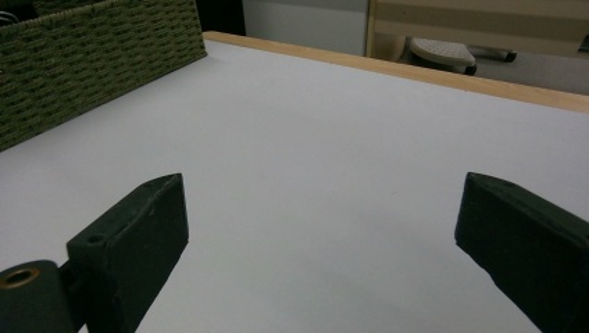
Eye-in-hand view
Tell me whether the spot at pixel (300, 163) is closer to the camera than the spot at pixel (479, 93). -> yes
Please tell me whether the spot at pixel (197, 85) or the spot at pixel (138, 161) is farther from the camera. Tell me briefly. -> The spot at pixel (197, 85), by depth.
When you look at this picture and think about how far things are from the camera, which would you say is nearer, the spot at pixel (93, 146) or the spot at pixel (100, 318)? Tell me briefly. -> The spot at pixel (100, 318), I think.
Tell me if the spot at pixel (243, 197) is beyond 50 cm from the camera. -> no
